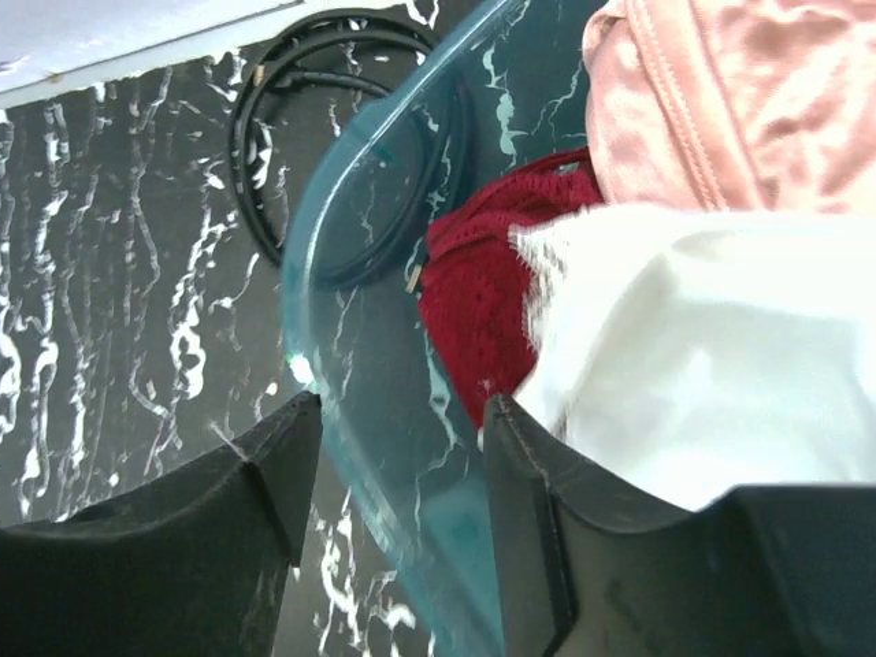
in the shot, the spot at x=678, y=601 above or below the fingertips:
Below.
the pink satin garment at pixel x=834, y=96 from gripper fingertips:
14.8 centimeters.
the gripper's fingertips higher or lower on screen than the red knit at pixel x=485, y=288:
Lower.
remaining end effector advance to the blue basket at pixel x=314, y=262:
7.6 centimeters.
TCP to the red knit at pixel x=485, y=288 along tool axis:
7.8 centimeters.
